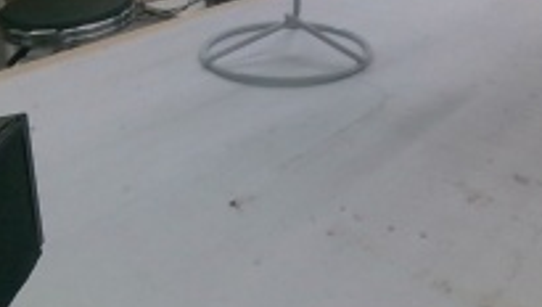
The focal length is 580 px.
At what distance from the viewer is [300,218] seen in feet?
0.90

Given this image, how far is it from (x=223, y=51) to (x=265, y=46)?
4.6cm

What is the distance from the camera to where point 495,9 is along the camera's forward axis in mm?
558

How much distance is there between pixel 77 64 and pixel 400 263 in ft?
1.02

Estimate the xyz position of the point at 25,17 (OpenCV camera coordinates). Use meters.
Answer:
(-0.541, -0.300, 1.225)

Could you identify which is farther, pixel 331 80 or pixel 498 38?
pixel 498 38

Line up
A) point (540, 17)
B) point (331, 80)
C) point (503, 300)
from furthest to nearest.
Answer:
point (540, 17), point (331, 80), point (503, 300)

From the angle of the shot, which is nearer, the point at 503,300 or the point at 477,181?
the point at 503,300

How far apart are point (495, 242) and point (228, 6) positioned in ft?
1.32

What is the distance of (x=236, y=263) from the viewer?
24.7cm

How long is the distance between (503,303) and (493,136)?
0.14 metres

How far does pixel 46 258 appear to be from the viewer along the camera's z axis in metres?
0.25

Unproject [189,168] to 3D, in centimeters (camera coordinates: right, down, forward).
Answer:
(-4.5, 0.7, 31.3)

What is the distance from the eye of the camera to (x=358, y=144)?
33.3 centimetres

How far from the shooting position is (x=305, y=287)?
234mm

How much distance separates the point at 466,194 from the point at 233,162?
0.12 m

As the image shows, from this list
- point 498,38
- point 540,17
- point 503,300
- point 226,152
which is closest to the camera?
point 503,300

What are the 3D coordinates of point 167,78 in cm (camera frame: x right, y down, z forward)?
(-7.7, -5.7, 42.3)

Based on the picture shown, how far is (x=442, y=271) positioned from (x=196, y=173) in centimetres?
13.4

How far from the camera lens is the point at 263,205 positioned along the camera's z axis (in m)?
0.28

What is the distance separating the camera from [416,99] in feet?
1.26

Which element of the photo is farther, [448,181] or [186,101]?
[186,101]

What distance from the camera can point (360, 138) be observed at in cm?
33.7
